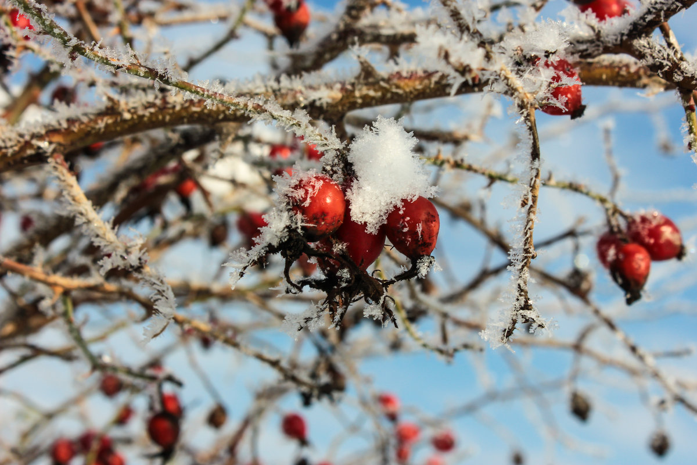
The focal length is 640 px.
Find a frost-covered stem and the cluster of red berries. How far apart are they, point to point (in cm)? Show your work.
Frost-covered stem: pixel (526, 229), depth ≈ 14.1 cm
Cluster of red berries: pixel (353, 234), depth ≈ 15.9 cm
Offset in the image plane ≈ 3.8 cm
Depth offset = 15.9 - 14.1 = 1.8 cm
Straight-line distance = √(offset in the image plane² + depth offset²) = √(3.8² + 1.8²) = 4.2 cm
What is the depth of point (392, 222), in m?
0.16
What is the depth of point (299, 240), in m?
0.15
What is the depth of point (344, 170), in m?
0.16
